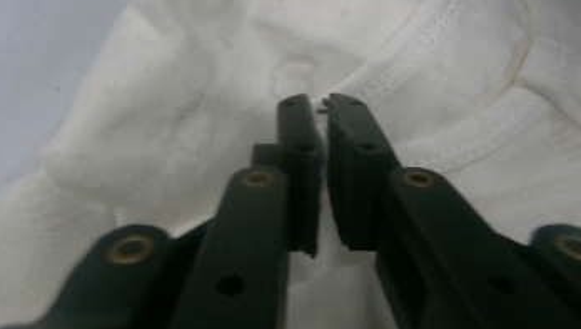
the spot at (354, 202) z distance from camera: 7.9 centimeters.
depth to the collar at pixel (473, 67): 9.7 centimeters.
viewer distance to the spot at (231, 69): 9.8 centimeters.
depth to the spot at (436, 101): 9.5 centimeters.
